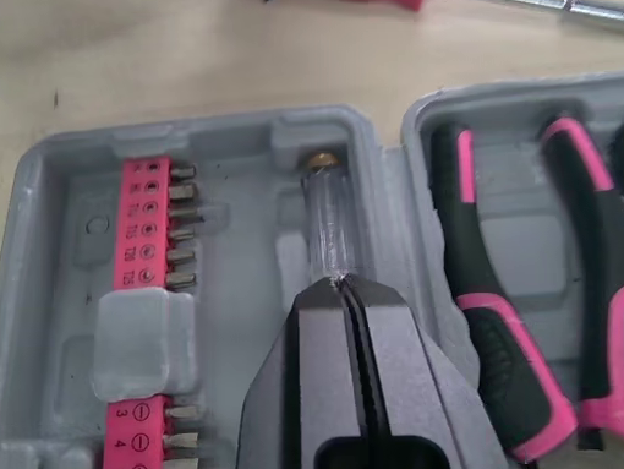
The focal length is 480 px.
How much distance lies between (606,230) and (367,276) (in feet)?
0.233

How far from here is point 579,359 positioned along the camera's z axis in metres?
0.136

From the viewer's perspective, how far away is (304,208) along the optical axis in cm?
16.2

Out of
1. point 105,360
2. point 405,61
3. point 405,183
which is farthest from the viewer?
point 405,61

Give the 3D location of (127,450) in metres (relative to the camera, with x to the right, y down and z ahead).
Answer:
(-0.049, 0.058, 0.124)

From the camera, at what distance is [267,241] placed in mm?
158

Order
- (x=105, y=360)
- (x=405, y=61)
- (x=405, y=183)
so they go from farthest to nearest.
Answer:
(x=405, y=61) > (x=405, y=183) > (x=105, y=360)

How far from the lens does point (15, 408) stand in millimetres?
130

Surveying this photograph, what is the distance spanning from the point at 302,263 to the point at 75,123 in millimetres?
115

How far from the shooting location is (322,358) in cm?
6.5

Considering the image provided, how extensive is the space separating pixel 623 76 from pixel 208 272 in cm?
15.1

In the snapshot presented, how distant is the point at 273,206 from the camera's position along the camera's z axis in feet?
0.535

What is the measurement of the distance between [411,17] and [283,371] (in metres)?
0.185

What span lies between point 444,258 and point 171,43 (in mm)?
148

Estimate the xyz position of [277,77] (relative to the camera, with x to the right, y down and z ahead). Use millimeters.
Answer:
(-14, -64, 197)

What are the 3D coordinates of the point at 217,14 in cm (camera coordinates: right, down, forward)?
(-4.2, -9.8, 21.4)

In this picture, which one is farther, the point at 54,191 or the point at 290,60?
the point at 290,60

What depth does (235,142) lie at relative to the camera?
0.167m

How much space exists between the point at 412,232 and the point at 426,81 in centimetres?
7.6

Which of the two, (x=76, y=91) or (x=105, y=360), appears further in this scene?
(x=76, y=91)

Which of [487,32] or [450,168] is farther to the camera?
[487,32]

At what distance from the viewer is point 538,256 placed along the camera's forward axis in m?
0.151

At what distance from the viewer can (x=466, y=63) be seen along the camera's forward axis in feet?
0.642
